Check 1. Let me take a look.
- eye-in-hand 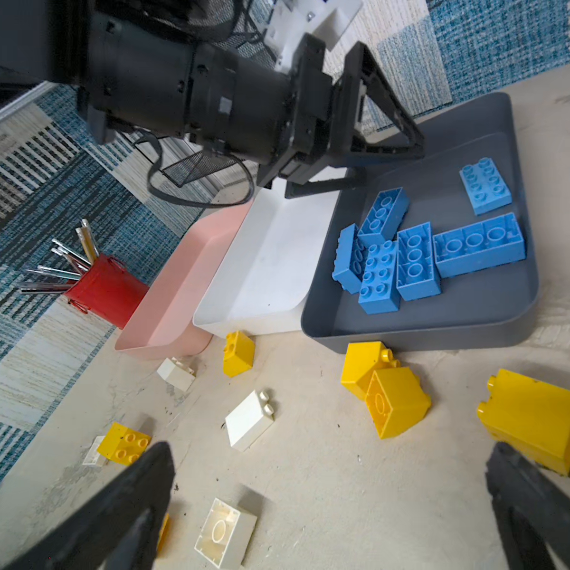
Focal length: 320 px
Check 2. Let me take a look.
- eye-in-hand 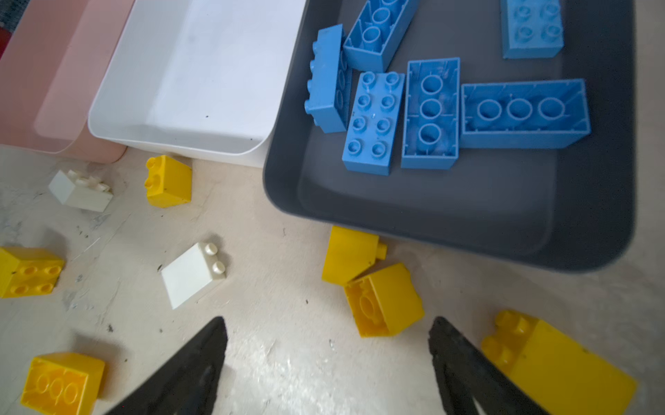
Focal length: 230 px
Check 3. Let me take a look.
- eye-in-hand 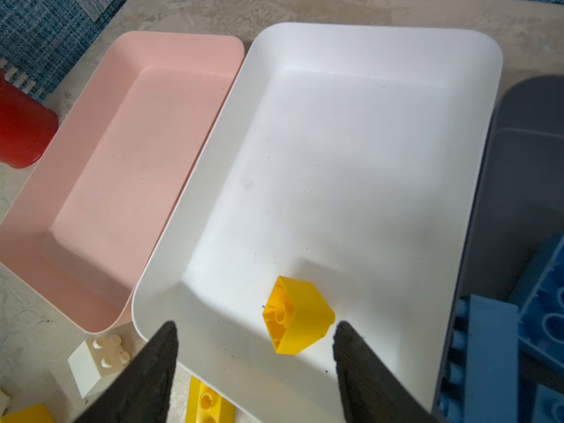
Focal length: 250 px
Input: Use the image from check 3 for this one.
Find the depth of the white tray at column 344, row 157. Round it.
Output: Approximately 21 cm.
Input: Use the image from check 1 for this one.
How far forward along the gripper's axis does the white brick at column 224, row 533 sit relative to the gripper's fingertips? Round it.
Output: Approximately 7 cm.
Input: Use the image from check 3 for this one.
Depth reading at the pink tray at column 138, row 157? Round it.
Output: Approximately 28 cm.
